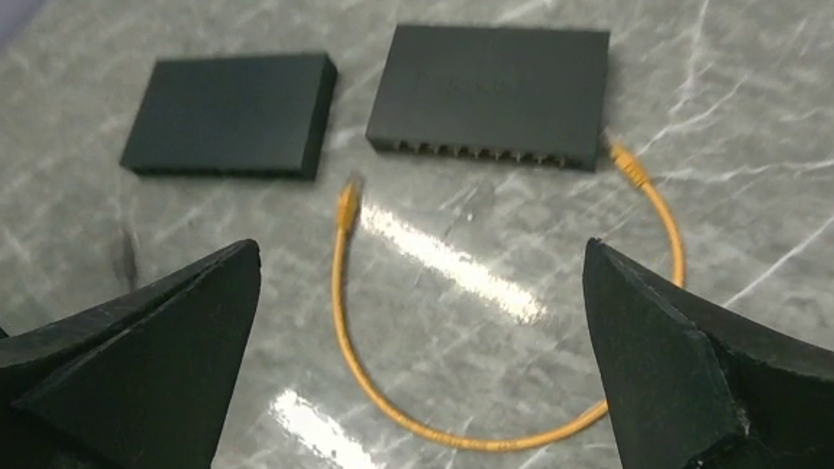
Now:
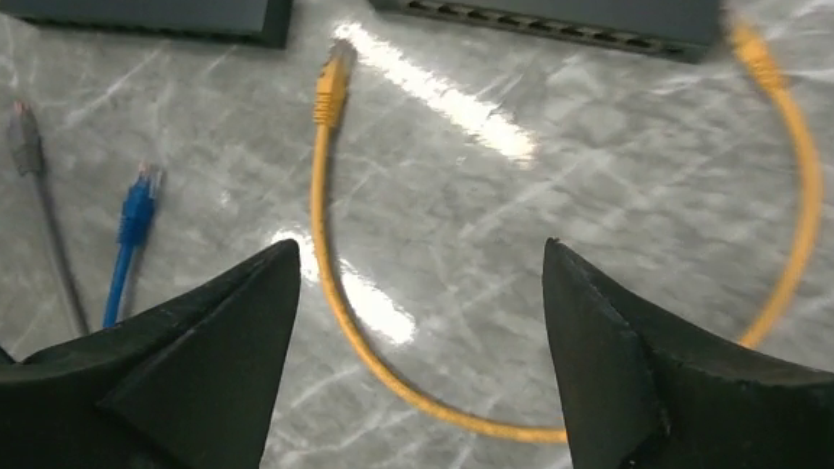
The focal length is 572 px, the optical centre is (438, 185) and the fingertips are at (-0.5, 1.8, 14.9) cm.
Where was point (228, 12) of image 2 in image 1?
[276, 154]
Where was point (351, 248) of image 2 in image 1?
[361, 316]
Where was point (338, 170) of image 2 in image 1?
[351, 260]
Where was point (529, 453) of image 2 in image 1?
[497, 462]
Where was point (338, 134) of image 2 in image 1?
[352, 235]
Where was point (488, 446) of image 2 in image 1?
[465, 459]
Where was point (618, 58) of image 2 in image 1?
[541, 173]
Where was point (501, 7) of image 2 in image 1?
[459, 141]
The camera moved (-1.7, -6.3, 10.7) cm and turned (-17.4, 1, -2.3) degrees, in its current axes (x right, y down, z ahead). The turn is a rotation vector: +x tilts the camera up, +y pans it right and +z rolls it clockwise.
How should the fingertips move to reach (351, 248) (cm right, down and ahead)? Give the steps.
In image 1: (361, 316)
Lens distortion: small
Without the rotation = (361, 316) rotated by (17.4, -1, 2.3) degrees = (351, 137)
Parallax in y = 137 − 248 = -111 px
Pixels from centre = 137 − 185 = -48 px
Depth = (focal length × move down − pixels from centre × move ahead) ÷ parallax = (572 × (-6.3) − (-48) × 10.7) ÷ (-111) = (-3603.6 − (-513.6)) ÷ (-111) = -3090 ÷ (-111) = 27.8 cm
Right of the camera = (x − centre x) × depth ÷ focal length = (351 − 438) × 27.8 ÷ 572 = -4.2 cm
Down from the camera = (y − centre y) × depth ÷ focal length = (248 − 185) × 27.8 ÷ 572 = 3.1 cm
From the fingertips = (right, down, depth) − fingertips = (-4.2, 3.1, 27.8) − (-0.5, 1.8, 14.9) = (-3.7, 1.3, 12.9) cm
Between the fingers? no
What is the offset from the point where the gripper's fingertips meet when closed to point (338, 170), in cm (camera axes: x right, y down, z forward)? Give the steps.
In image 1: (351, 260)
Lens distortion: small
Without the rotation = (351, 260) rotated by (17.4, -1, 2.3) degrees = (341, 81)
Parallax in y = 81 − 170 = -89 px
Pixels from centre = 81 − 185 = -104 px
Depth = (focal length × move down − pixels from centre × move ahead) ÷ parallax = (572 × (-6.3) − (-104) × 10.7) ÷ (-89) = (-3603.6 − (-1112.8)) ÷ (-89) = -2490.8 ÷ (-89) = 28.0 cm
Right of the camera = (x − centre x) × depth ÷ focal length = (338 − 438) × 28.0 ÷ 572 = -4.9 cm
Down from the camera = (y − centre y) × depth ÷ focal length = (170 − 185) × 28.0 ÷ 572 = -0.7 cm
From the fingertips = (right, down, depth) − fingertips = (-4.9, -0.7, 28.0) − (-0.5, 1.8, 14.9) = (-4.4, -2.5, 13.1) cm
Between the fingers? no
